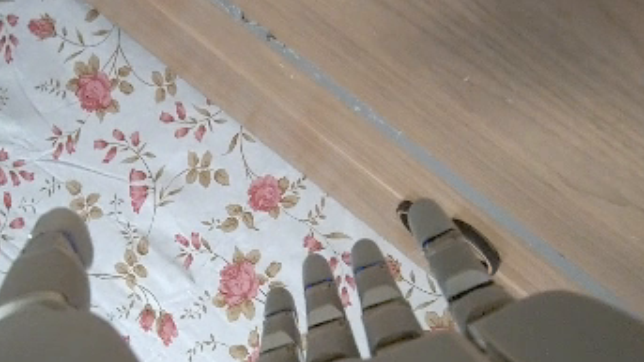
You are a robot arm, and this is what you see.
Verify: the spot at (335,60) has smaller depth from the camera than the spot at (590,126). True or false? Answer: False
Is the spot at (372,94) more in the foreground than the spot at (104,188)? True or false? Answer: True
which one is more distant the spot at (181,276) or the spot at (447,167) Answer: spot at (181,276)
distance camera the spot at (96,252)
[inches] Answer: 21.0
